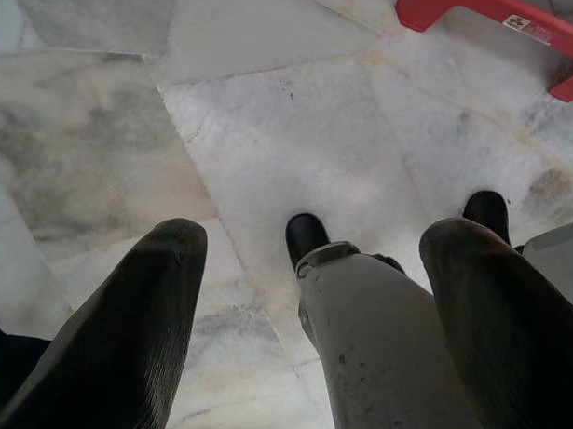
Prompt: Kindly provide the distance between the surface at x=20, y=268 and the surface at x=526, y=105. Reply in plain English.
Response: As the crow flies, the surface at x=20, y=268 to the surface at x=526, y=105 is 0.891 meters.

Prompt: Between the surface at x=42, y=28 and the surface at x=90, y=116, what's the distance? Reply in plain English.
Response: From the surface at x=42, y=28 to the surface at x=90, y=116 it is 0.158 meters.

Prompt: How far is the surface at x=46, y=249 from where the picture was taken? Reply in plain English.
Response: The camera's distance to the surface at x=46, y=249 comes out to 0.646 meters.

Prompt: Give me the range from the camera to the surface at x=484, y=40. Reply in plain English.
Response: The surface at x=484, y=40 sits 0.604 meters from the camera.

Prompt: Any idea how far the surface at x=484, y=40 is from the surface at x=46, y=249? Reply in plain English.
Response: The surface at x=484, y=40 and the surface at x=46, y=249 are 0.804 meters apart.

Prompt: depth of the surface at x=20, y=268
Reply in plain English.
Response: In camera coordinates, the surface at x=20, y=268 has a depth of 0.649 meters.

Prompt: I want to know how far the surface at x=21, y=150 is from the camera. Reply in plain English.
Response: Along the camera's viewing axis, the surface at x=21, y=150 is 0.632 meters out.

Prompt: Report the depth value at the surface at x=526, y=105. Reply in plain English.
Response: The depth at the surface at x=526, y=105 is 0.614 meters.

